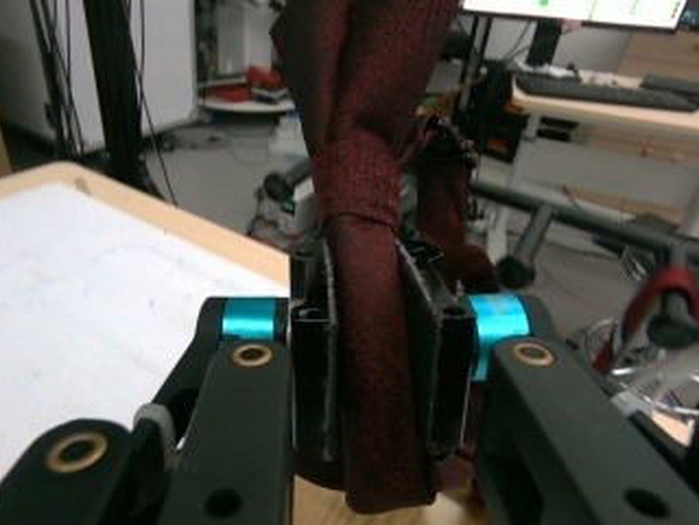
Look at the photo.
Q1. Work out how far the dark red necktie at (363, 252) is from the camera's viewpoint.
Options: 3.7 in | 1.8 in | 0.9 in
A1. 3.7 in

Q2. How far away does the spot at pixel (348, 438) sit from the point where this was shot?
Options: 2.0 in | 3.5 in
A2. 3.5 in

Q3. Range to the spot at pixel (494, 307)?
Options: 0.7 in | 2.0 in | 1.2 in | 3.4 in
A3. 3.4 in

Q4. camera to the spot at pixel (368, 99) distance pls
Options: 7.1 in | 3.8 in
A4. 3.8 in

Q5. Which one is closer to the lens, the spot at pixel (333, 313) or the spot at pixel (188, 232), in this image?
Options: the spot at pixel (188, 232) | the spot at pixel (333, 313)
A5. the spot at pixel (333, 313)

